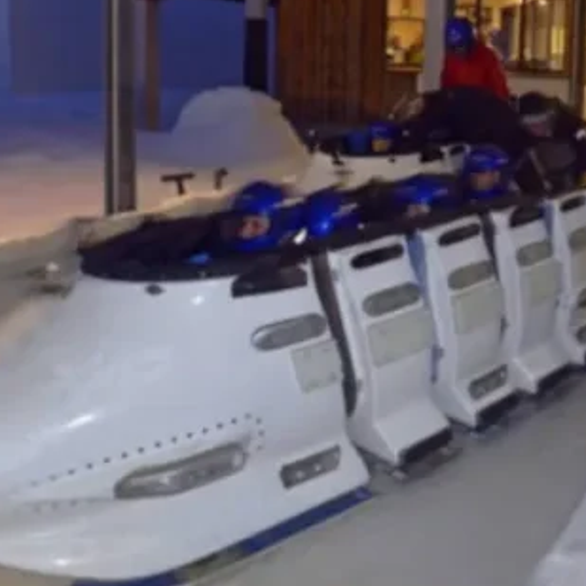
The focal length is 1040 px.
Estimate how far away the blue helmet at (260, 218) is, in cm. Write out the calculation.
Edges: (259, 180), (259, 250)
Real size ≈ 19.4 cm
Size in pixels = 250 - 180 = 70 px
Distance = focal length · real size / size in pixels = 1040 · 19.4 / 70 = 288.2 cm
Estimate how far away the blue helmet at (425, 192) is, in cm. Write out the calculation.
Edges: (396, 187), (453, 189)
Real size ≈ 19.0 cm
Size in pixels = √((453 - 396)² + (189 - 187)²) = 57 px
Distance = focal length · real size / size in pixels = 1040 · 19.0 / 57 = 346.7 cm
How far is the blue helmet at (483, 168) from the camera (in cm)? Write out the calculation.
Edges: (486, 145), (486, 199)
Real size ≈ 20.7 cm
Size in pixels = 199 - 145 = 54 px
Distance = focal length · real size / size in pixels = 1040 · 20.7 / 54 = 398.7 cm
